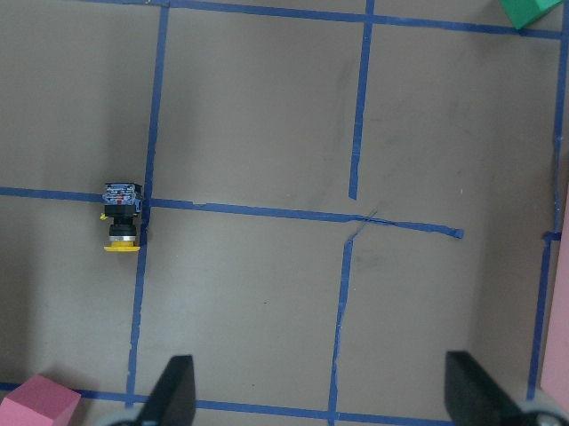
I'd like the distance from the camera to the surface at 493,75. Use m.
0.485 metres.
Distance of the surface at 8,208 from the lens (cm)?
49.1 centimetres.
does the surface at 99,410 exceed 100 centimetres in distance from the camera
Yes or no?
No.
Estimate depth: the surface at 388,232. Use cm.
49.0 centimetres.
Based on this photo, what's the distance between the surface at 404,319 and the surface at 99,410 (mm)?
382 millimetres.
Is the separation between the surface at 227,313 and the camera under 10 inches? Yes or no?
No.
